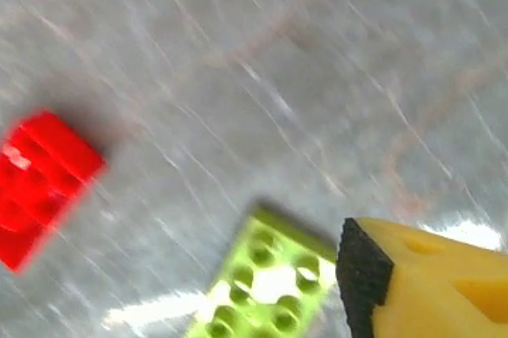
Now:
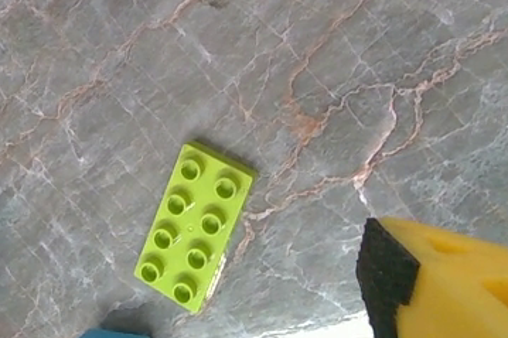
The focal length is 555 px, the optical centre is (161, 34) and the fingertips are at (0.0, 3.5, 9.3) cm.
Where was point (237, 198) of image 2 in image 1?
[318, 290]
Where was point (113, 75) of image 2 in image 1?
[155, 118]
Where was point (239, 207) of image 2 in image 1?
[319, 299]
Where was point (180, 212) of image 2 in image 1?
[244, 301]
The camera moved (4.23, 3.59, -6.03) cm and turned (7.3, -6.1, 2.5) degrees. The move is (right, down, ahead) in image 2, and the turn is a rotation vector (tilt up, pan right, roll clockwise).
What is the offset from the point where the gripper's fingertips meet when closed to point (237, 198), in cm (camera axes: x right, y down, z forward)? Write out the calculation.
In image 1: (318, 290)
Lens distortion: small
Corrected for the turn = (318, 290) rotated by (-7.3, 6.1, -2.5) degrees = (412, 385)
Disparity in y = 385 − 198 = 187 px
Pixels from centre = 385 − 34 = 351 px
Depth = (focal length × move down − pixels from centre × move ahead) ÷ disparity = (555 × 3.59 − 351 × (-6.03)) ÷ 187 = (1992.45 − (-2116.53)) ÷ 187 = 4108.98 ÷ 187 = 22.0 cm
Right of the camera = (x − centre x) × depth ÷ focal length = (237 − 161) × 22.0 ÷ 555 = 3.0 cm
Down from the camera = (y − centre y) × depth ÷ focal length = (198 − 34) × 22.0 ÷ 555 = 6.5 cm
Offset = (right, down, depth) − fingertips = (3.0, 6.5, 22.0) − (0.0, 3.5, 9.3) = (3.0, 3.0, 12.7) cm
If I closed now, would that point be between the fingertips? no
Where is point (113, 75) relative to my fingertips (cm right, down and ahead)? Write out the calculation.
In image 1: (155, 118)
Lens distortion: small
Corrected for the turn = (155, 118) rotated by (-7.3, 6.1, -2.5) degrees = (220, 192)
Disparity in y = 192 − 75 = 117 px
Pixels from centre = 192 − 34 = 158 px
Depth = (focal length × move down − pixels from centre × move ahead) ÷ disparity = (555 × 3.59 − 158 × (-6.03)) ÷ 117 = (1992.45 − (-952.74)) ÷ 117 = 2945.19 ÷ 117 = 25.2 cm
Right of the camera = (x − centre x) × depth ÷ focal length = (113 − 161) × 25.2 ÷ 555 = -2.2 cm
Down from the camera = (y − centre y) × depth ÷ focal length = (75 − 34) × 25.2 ÷ 555 = 1.9 cm
Offset = (right, down, depth) − fingertips = (-2.2, 1.9, 25.2) − (0.0, 3.5, 9.3) = (-2.2, -1.6, 15.9) cm
If I closed now, would that point be between the fingertips? no
